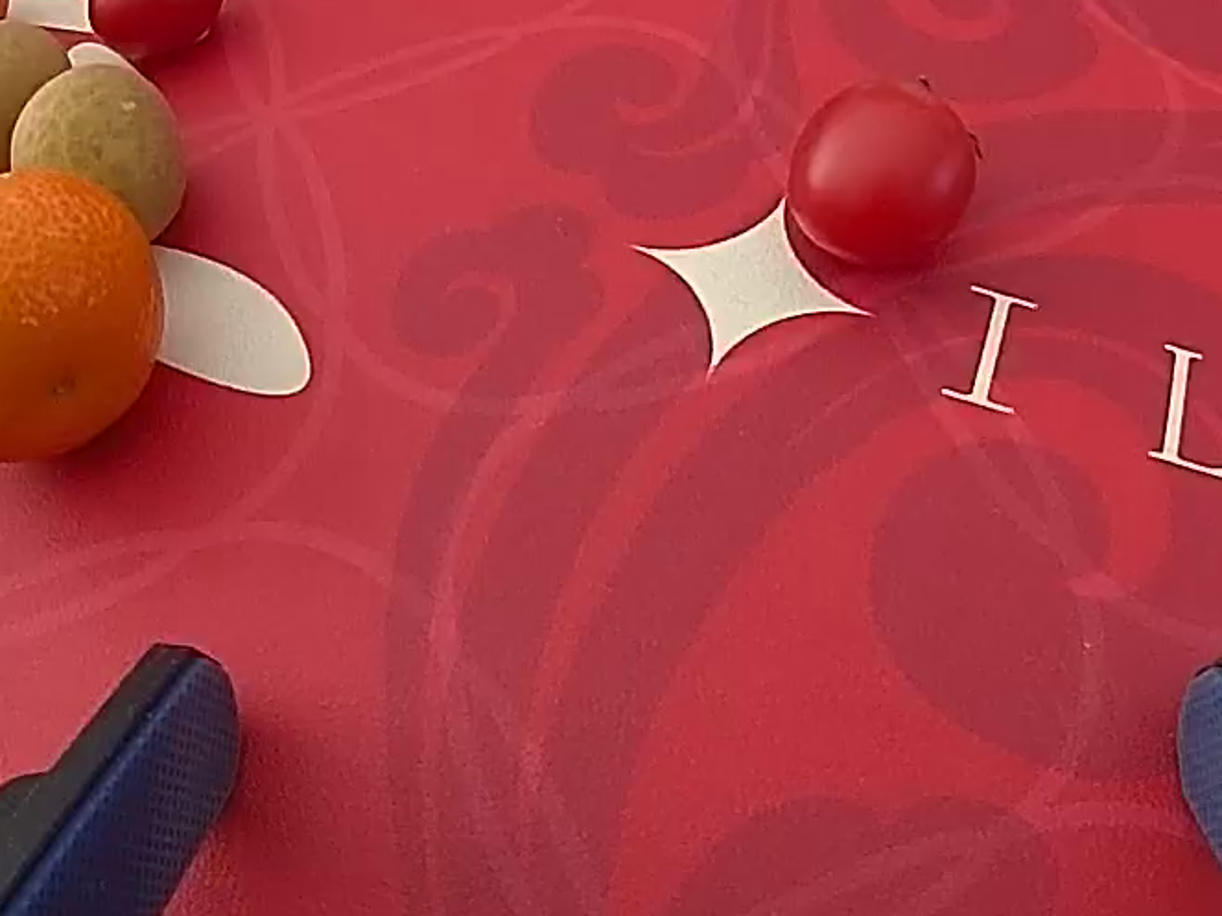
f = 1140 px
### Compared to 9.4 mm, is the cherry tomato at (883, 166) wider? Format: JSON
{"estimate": true}

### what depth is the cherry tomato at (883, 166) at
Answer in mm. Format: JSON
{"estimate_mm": 135}

